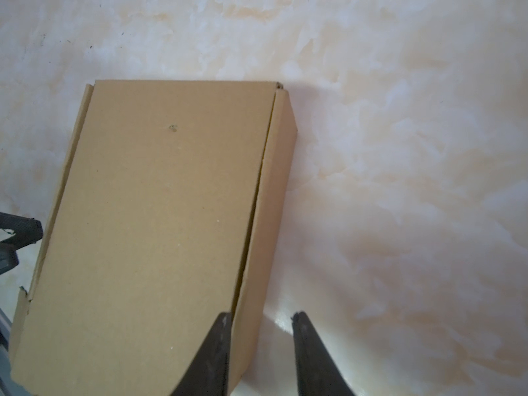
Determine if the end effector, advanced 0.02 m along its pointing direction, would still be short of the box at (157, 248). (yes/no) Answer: yes
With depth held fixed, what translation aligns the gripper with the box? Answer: left: 0.058 m and up: 0.006 m
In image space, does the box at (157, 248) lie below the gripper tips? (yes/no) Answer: no
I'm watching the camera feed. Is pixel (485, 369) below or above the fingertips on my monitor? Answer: below
